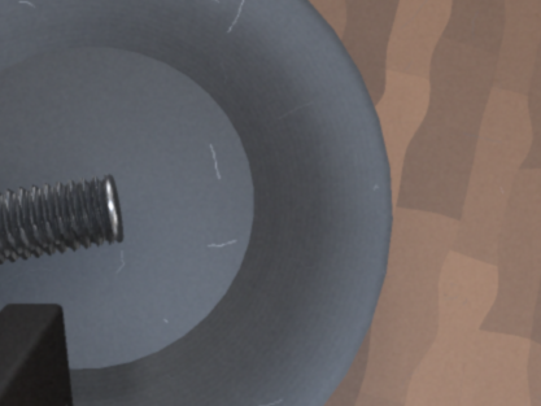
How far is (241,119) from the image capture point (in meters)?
0.155

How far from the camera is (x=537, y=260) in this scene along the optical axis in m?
0.167

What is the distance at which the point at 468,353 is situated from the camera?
16.0cm

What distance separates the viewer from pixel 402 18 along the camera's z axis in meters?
0.173

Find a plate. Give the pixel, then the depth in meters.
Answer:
(191, 157), 0.153 meters

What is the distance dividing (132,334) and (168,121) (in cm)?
5.5

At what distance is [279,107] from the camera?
0.152m

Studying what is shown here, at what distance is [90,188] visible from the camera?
12.3 cm

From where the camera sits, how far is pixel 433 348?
15.9 cm

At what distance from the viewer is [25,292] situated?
0.465 ft

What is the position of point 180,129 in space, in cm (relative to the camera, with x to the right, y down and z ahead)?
(-2.4, -2.0, 15.4)

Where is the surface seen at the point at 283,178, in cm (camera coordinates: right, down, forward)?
(0.3, -0.7, 15.2)
